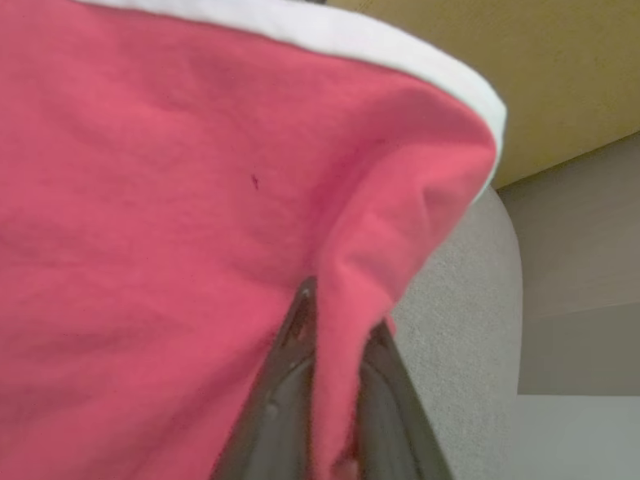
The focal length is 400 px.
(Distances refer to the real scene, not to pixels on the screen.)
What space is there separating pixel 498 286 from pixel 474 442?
15.9cm

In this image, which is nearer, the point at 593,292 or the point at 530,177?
the point at 593,292

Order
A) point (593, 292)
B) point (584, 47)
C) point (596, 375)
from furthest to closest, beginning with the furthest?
point (596, 375) → point (593, 292) → point (584, 47)

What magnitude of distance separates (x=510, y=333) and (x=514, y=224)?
0.159 metres

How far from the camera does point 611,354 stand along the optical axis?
404 mm

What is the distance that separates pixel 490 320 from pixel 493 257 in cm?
7.6

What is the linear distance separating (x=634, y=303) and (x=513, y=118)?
207 millimetres

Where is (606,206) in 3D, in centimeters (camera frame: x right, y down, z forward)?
(29.6, -3.5, 40.5)

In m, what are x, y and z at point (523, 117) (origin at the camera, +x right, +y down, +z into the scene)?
(0.203, -0.122, 0.399)

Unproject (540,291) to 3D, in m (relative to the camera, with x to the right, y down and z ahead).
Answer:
(0.237, 0.055, 0.422)

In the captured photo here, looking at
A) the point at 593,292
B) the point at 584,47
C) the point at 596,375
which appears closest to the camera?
the point at 584,47

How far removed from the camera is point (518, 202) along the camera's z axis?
503mm

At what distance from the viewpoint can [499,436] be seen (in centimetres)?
32.5

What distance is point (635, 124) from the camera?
1.210 feet

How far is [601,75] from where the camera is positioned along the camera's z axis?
34.2cm

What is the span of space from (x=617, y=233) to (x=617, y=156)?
0.300 ft

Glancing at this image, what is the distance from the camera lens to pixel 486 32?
0.346 m

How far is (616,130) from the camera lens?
0.380 meters

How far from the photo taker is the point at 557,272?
41.9 cm

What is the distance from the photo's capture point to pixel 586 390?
475 mm

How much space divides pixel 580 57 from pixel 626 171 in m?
0.145

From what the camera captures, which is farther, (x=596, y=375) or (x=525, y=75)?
(x=596, y=375)

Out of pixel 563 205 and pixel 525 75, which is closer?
pixel 525 75
